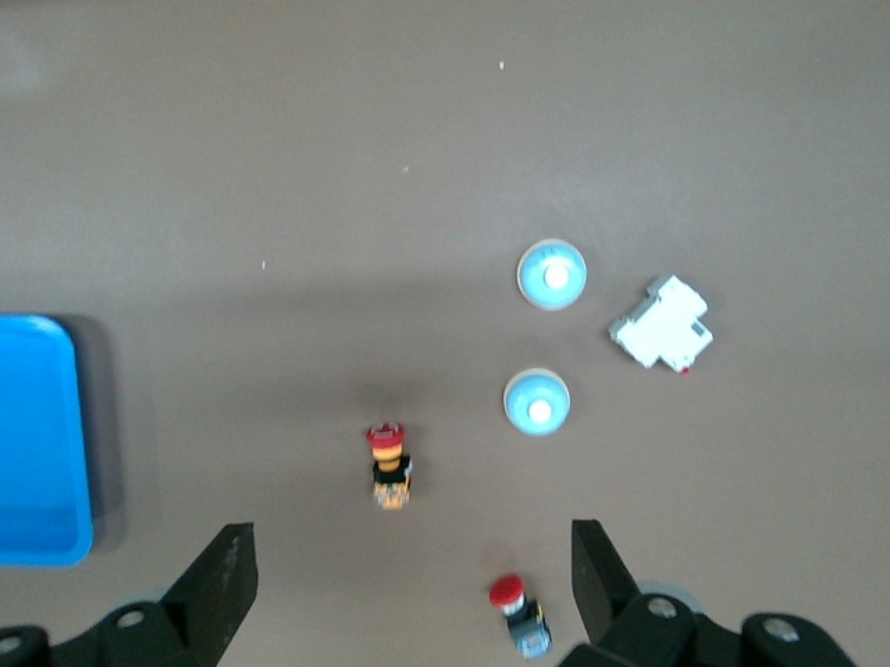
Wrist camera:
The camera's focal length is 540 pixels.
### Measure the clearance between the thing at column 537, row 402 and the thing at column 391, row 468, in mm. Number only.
100

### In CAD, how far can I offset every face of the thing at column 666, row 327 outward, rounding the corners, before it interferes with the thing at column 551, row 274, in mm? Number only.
41

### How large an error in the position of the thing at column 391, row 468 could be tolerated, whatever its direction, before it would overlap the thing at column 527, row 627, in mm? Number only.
127

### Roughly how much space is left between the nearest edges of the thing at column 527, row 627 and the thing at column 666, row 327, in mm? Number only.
253

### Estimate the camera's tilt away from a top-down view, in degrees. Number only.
9

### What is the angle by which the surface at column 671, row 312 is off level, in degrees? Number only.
2

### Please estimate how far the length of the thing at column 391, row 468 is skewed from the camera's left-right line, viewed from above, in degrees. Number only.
83

